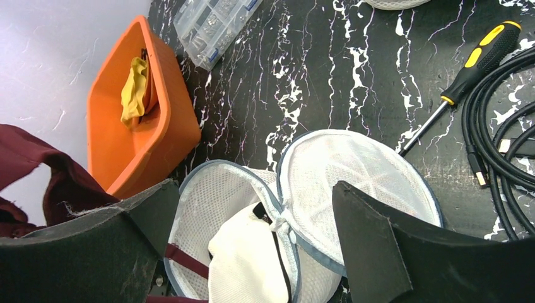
Q: Tallying items from right to left across the image, does the screwdriver located at x=469, y=63 get tallied before the red strap located at x=185, y=262?
A: yes
Q: If you index the photo as a matrix with rows counted from the top, does the red strap located at x=185, y=262 sit in a later row than the screwdriver located at x=469, y=63?
A: yes
Q: If you cut out the screwdriver located at x=469, y=63 and the red strap located at x=185, y=262 and pasted them in a row keeping their left-to-right order, which would be leftmost, the red strap located at x=185, y=262 or the screwdriver located at x=469, y=63?
A: the red strap
